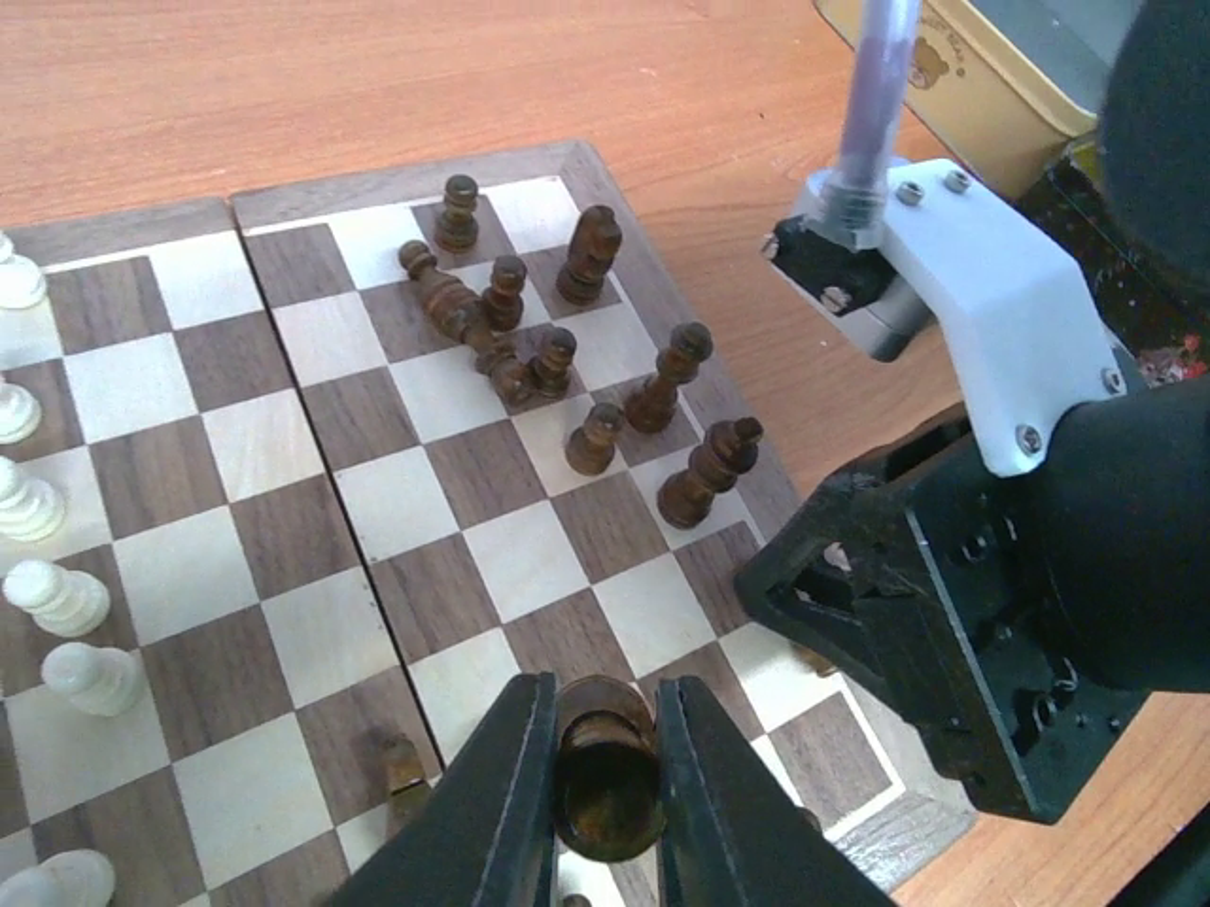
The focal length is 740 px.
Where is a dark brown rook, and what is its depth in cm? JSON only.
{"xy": [728, 452], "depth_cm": 20.2}
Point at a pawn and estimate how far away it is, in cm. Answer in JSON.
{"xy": [65, 603], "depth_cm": 17.7}
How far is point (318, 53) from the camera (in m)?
0.326
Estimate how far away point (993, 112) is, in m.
0.384
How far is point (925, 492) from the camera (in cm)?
13.0
